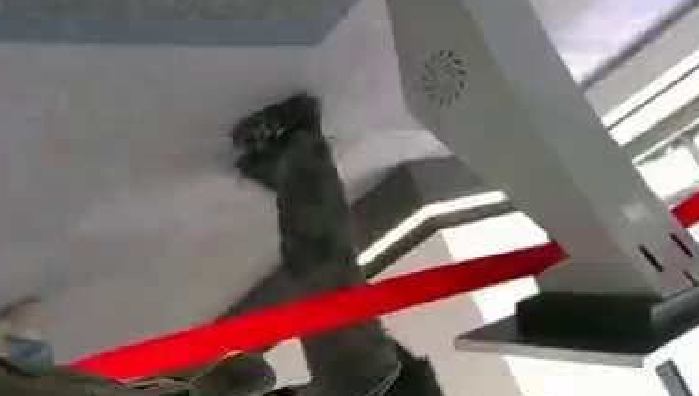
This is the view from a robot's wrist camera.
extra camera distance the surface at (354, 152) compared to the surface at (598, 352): 2.08 m
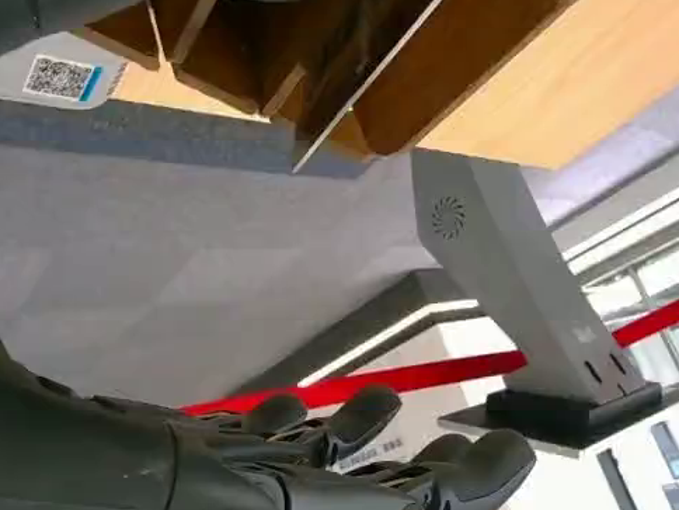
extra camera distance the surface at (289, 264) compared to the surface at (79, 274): 0.55 m
